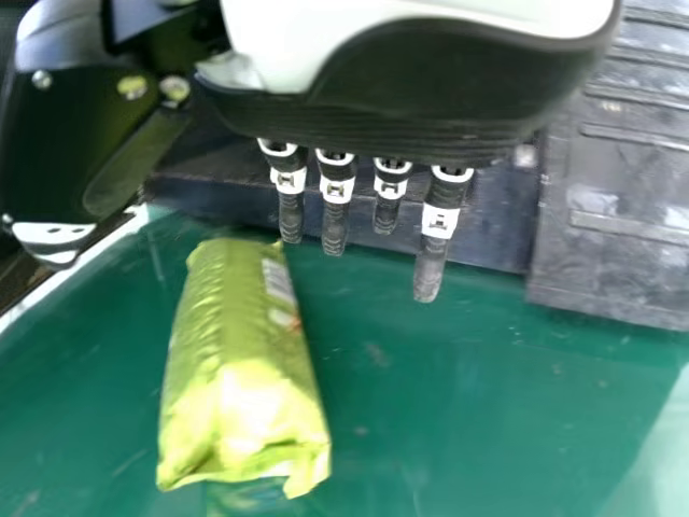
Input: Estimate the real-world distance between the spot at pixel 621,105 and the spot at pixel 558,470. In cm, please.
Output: 15.6 centimeters
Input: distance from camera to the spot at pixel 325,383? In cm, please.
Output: 17.3 centimeters
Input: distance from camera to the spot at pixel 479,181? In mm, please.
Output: 227 millimeters
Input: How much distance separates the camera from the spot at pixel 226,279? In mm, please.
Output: 159 millimeters
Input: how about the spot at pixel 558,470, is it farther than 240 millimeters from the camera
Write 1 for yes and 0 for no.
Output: 0
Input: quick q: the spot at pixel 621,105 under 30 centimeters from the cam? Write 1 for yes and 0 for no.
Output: 1
